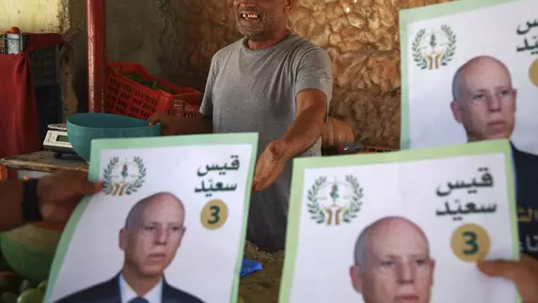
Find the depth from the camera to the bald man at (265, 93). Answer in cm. about 303.6 centimeters
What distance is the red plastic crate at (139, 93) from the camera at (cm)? about 377.3 centimeters
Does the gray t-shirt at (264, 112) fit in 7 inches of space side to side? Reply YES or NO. NO
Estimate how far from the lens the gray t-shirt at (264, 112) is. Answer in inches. about 119.6 inches
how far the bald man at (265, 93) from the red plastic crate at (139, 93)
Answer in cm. about 92.3 centimeters
